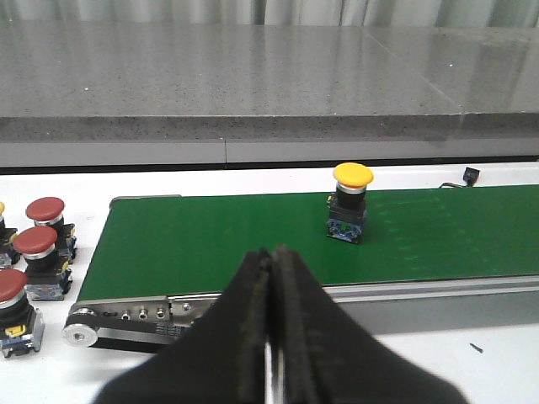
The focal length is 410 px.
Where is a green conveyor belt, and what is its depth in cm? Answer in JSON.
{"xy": [171, 244], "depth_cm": 41.2}
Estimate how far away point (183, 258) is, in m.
0.395
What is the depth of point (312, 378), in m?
0.064
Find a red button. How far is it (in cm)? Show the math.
Location: (47, 208)
Opposite edges: (26, 209), (63, 209)
Size in pixels = 63 − 26 = 37 px
Real size ≈ 3.8 cm
Depth = focal length × real size / size in pixels = 410 × 3.8 / 37 = 42.1 cm
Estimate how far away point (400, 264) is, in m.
0.394
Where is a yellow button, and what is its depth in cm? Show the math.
Location: (352, 174)
Opposite edges: (333, 175), (373, 175)
Size in pixels = 373 − 333 = 40 px
Real size ≈ 3.8 cm
Depth = focal length × real size / size in pixels = 410 × 3.8 / 40 = 39.0 cm
